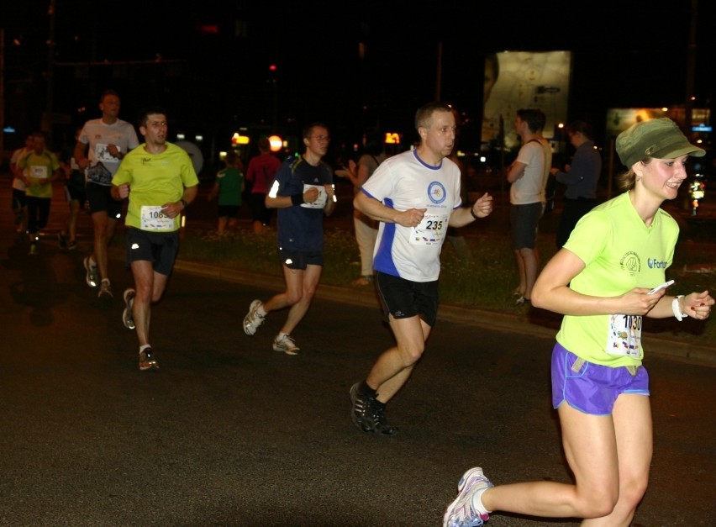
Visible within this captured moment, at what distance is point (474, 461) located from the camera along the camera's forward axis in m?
5.49

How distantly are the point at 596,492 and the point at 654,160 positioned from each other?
1.26m

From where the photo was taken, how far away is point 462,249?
1342 cm

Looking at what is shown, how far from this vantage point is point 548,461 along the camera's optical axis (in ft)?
18.2

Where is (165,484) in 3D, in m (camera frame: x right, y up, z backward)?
(-1.00, -1.14, -4.93)

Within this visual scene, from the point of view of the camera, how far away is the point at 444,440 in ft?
19.4

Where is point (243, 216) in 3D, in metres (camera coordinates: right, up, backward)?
(-3.23, 1.32, -26.84)

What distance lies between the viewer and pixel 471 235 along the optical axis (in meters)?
19.5

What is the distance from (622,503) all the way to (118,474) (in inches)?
107

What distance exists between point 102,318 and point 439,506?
19.2 feet

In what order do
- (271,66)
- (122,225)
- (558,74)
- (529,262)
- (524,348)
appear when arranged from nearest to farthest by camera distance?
1. (524,348)
2. (529,262)
3. (122,225)
4. (271,66)
5. (558,74)

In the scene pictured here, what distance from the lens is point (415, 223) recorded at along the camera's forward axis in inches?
217

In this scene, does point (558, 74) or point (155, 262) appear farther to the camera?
point (558, 74)

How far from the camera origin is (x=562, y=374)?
12.0 ft

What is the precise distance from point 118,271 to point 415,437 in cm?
855

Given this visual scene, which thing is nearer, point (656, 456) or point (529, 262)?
point (656, 456)

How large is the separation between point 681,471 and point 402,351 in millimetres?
1717

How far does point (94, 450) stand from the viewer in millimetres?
5453

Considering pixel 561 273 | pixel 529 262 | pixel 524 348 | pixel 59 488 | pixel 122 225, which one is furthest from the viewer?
pixel 122 225

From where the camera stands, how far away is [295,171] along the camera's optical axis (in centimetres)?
801

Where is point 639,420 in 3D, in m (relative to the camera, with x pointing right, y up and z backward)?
(1.07, -0.60, -3.62)

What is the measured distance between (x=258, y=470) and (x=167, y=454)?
585 mm

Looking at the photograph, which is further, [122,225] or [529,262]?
[122,225]
